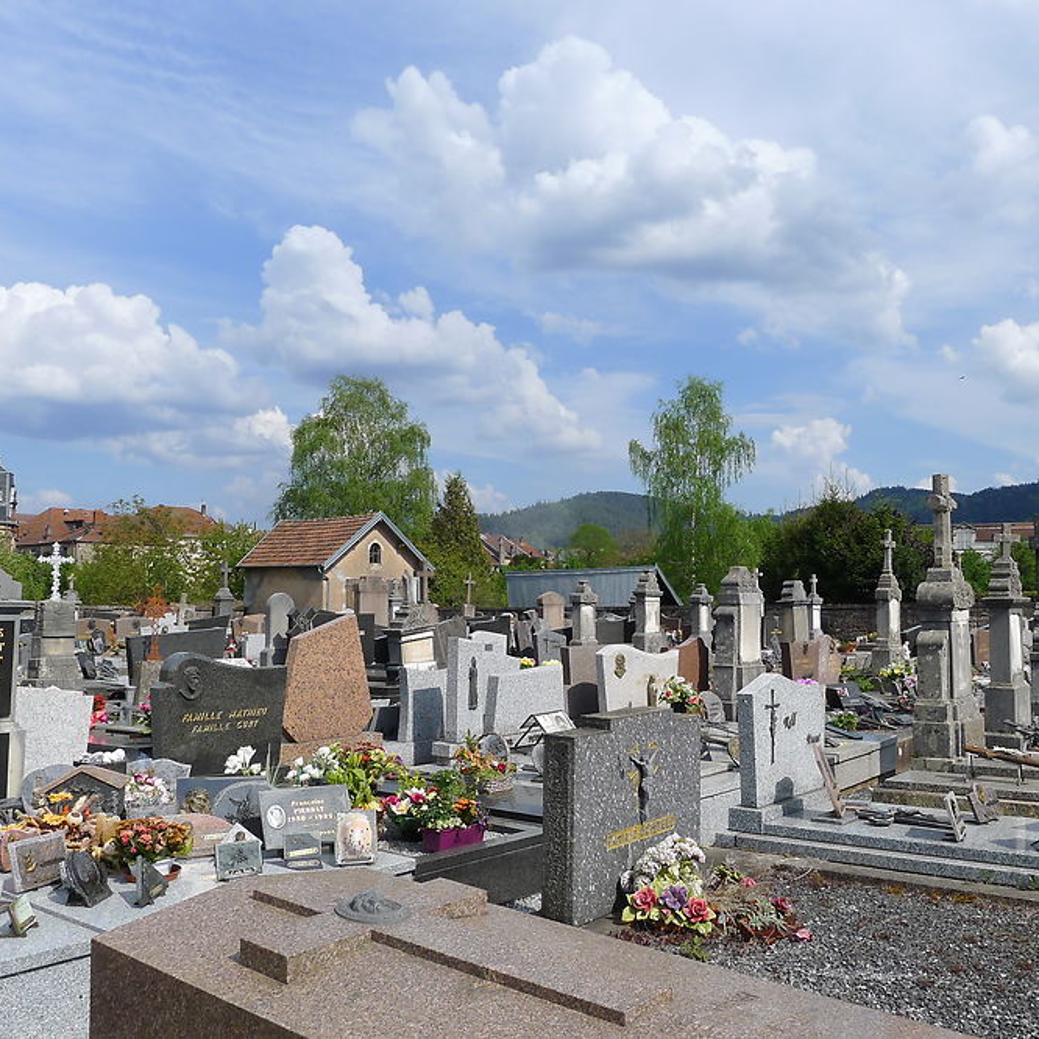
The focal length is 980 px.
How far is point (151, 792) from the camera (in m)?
7.209
